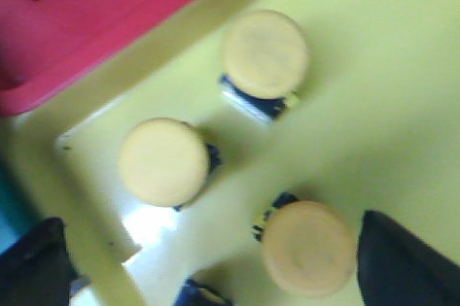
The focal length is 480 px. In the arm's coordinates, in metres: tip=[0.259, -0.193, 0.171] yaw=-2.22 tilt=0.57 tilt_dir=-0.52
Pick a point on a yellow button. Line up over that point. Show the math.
Yellow button: pixel (265, 47)
Spot straight below the gripper: (245, 234)
Offset right in the image: about 0.015 m
Offset up in the image: about 0.080 m
Image right, in the arm's axes = (cos(yaw), sin(yaw)) = (cos(-2.22), sin(-2.22)) = (-0.605, -0.797)
Image up, in the arm's axes = (-sin(yaw), cos(yaw)) = (0.797, -0.605)
Move = offset right * image right + offset up * image up = 0.015 * (-0.605, -0.797) + 0.080 * (0.797, -0.605) = (0.055, -0.060) m
New position = tip + move = (0.259, -0.193) + (0.055, -0.060) = (0.314, -0.253) m
Distance to move = sqrt(0.055^2 + (-0.060)^2) = 0.081 m
Lined up to begin with (within 0.02 m)? 0.081 >= 0.02, so no
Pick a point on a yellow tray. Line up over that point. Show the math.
Yellow tray: pixel (405, 127)
Spot straight below the gripper: (245, 234)
Offset right in the image: about 0.092 m
Offset up in the image: about 0.057 m
Image right, in the arm's axes = (cos(yaw), sin(yaw)) = (cos(-2.22), sin(-2.22)) = (-0.605, -0.797)
Image up, in the arm's axes = (-sin(yaw), cos(yaw)) = (0.797, -0.605)
Move = offset right * image right + offset up * image up = 0.092 * (-0.605, -0.797) + 0.057 * (0.797, -0.605) = (-0.010, -0.108) m
New position = tip + move = (0.259, -0.193) + (-0.010, -0.108) = (0.249, -0.301) m
Distance to move = sqrt((-0.010)^2 + (-0.108)^2) = 0.108 m
Lined up to begin with (within 0.02 m)? 0.108 >= 0.02, so no
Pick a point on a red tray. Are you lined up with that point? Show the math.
Red tray: pixel (10, 50)
Spot straight below the gripper: (245, 234)
Offset right in the image: about -0.137 m
Offset up in the image: about 0.112 m
Image right, in the arm's axes = (cos(yaw), sin(yaw)) = (cos(-2.22), sin(-2.22)) = (-0.605, -0.797)
Image up, in the arm's axes = (-sin(yaw), cos(yaw)) = (0.797, -0.605)
Move = offset right * image right + offset up * image up = -0.137 * (-0.605, -0.797) + 0.112 * (0.797, -0.605) = (0.172, 0.041) m
New position = tip + move = (0.259, -0.193) + (0.172, 0.041) = (0.431, -0.152) m
Distance to move = sqrt(0.172^2 + 0.041^2) = 0.177 m
Lined up (within 0.02 m)? 0.177 >= 0.02, so no
